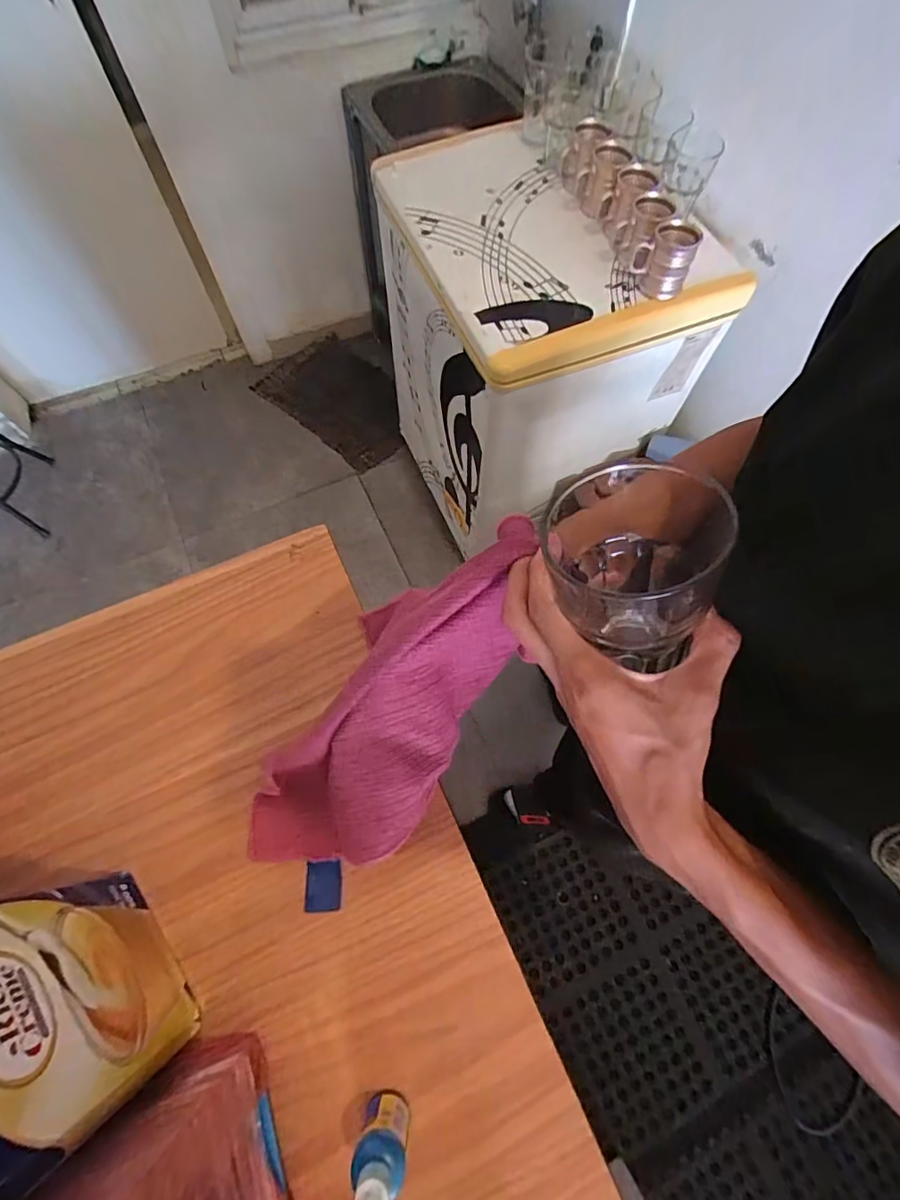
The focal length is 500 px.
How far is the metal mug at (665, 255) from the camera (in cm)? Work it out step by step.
Opposite edges: (684, 221), (652, 299)
Physical size ≈ 14.0 cm
Size in pixels = √((684 - 652)² + (299 - 221)²) = 84 px
Depth = focal length × physical size / size in pixels = 500 × 14.0 / 84 = 83.3 cm
